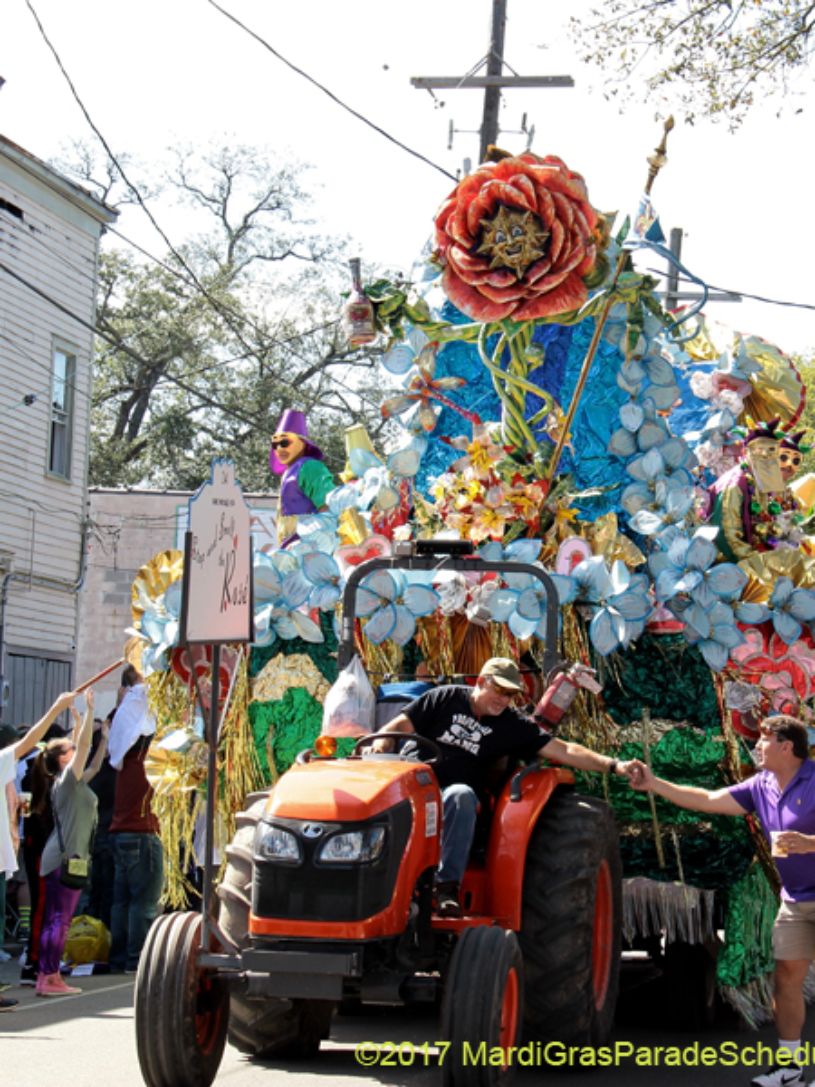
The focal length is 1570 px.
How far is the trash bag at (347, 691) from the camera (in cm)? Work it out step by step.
Opposite edges: (357, 654), (350, 737)
Real span ≈ 38.4 cm
Span in pixels = √((357 - 350)² + (737 - 654)²) = 83 px
Depth = focal length · real span / span in pixels = 1570 · 38.4 / 83 = 726.4 cm
